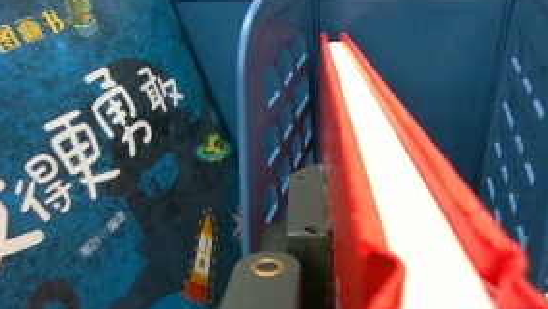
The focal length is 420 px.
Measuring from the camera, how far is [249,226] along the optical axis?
117 millimetres

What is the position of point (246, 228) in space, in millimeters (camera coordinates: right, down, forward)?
(-8, 21, 117)

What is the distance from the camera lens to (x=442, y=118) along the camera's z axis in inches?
7.50

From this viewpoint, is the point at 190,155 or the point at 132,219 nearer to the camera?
the point at 132,219

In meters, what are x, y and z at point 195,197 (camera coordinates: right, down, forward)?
(-0.036, 0.021, 0.200)

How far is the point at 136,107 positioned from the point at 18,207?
0.199 ft

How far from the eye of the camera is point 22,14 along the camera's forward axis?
138 mm

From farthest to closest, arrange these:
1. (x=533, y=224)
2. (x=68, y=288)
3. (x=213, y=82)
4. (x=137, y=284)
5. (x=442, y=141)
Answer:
(x=213, y=82), (x=442, y=141), (x=137, y=284), (x=68, y=288), (x=533, y=224)

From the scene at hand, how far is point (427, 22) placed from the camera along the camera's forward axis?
172mm

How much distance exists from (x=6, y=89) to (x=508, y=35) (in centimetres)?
17.6

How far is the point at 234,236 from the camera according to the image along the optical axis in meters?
0.223

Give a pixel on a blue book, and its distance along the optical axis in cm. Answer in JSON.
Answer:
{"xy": [27, 163], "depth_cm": 13.3}

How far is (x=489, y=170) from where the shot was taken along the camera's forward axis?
17.9cm

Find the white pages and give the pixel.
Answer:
[396, 223]

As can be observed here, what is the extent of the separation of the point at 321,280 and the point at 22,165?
9.8 cm

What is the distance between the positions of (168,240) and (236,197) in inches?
2.18

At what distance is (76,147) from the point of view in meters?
0.148

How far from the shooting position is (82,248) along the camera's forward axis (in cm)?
14.4

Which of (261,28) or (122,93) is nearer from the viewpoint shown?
(261,28)
